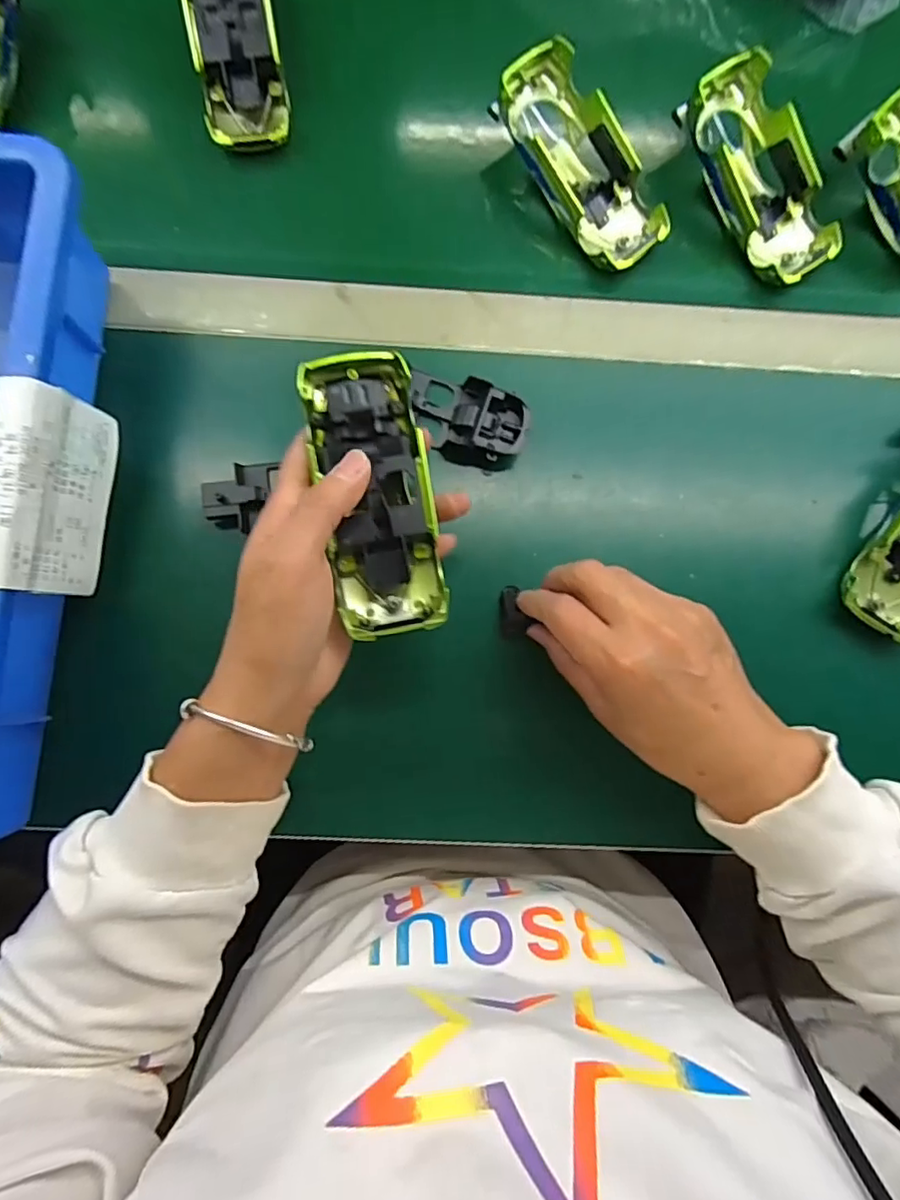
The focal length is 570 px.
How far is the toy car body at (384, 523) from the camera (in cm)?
27.8
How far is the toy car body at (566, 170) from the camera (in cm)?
37.0
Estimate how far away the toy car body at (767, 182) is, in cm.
37.3
